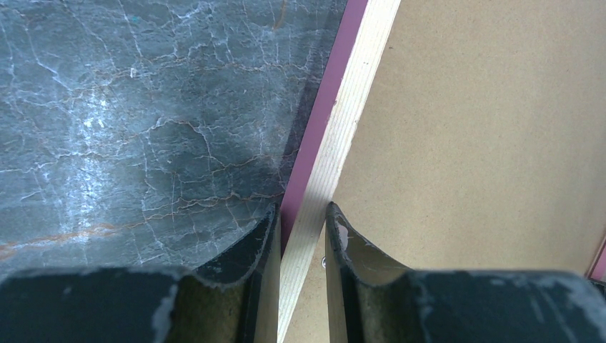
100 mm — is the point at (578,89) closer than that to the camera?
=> no
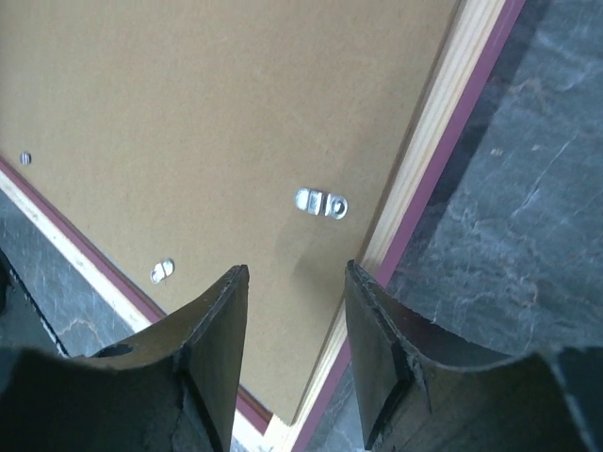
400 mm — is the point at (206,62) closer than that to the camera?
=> yes
